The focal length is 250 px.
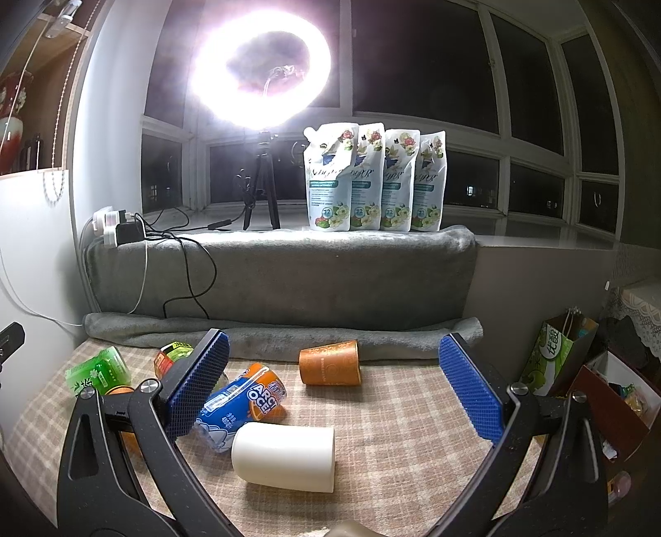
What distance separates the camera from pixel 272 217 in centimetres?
48.2

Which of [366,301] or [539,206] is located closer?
[366,301]

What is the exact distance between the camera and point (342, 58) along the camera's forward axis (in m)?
0.93

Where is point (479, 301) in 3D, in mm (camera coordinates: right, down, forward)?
(295, 81, 445)

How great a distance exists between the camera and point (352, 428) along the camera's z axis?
0.27m

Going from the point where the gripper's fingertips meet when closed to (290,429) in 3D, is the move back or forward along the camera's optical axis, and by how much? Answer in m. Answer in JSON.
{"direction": "forward", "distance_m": 0.077}

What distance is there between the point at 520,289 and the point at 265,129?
636 mm

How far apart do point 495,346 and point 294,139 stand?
110.0 cm

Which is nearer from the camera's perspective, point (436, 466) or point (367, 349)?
point (436, 466)

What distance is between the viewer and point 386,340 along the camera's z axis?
0.39 m

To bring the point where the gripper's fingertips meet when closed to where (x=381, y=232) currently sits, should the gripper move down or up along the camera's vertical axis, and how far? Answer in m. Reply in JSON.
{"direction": "up", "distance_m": 0.088}

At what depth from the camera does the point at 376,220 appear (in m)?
0.52

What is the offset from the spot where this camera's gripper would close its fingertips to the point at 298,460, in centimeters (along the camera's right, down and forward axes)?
(-3.0, 13.8, 4.2)

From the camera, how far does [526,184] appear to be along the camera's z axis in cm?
114.4

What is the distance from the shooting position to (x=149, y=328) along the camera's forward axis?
1.287 ft

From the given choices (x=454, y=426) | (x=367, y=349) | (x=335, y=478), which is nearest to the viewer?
(x=335, y=478)

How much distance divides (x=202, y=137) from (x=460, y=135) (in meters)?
1.26

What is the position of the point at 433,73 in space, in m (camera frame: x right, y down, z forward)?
(0.528, -0.972, 0.979)

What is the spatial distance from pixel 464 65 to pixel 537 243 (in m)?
1.18

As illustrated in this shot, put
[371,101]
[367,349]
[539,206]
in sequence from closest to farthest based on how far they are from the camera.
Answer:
[367,349]
[371,101]
[539,206]

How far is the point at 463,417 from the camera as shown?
0.27m

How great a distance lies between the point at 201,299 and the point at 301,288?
0.19 metres

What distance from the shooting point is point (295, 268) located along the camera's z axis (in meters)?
0.41

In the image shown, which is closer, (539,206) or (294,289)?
(294,289)

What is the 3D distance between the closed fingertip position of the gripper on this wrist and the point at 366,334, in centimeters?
29.1

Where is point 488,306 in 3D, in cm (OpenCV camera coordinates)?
(32.5, 9.4, 45.0)

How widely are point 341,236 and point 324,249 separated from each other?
38mm
